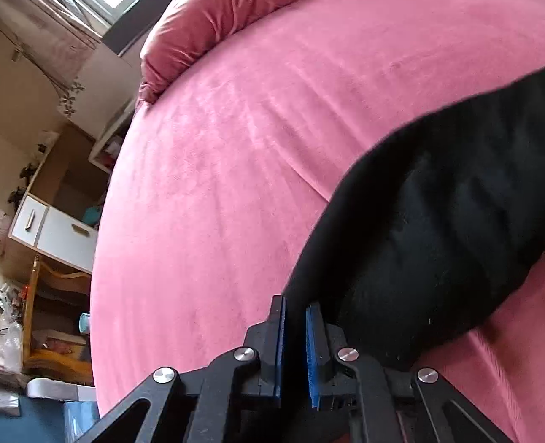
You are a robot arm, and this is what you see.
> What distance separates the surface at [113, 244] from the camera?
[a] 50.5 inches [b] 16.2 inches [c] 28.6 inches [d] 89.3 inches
b
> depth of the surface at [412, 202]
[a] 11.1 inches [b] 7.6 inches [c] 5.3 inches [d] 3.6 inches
c
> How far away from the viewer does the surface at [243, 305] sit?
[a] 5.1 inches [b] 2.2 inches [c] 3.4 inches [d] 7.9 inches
d
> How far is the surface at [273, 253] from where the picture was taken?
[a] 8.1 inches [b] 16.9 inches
a
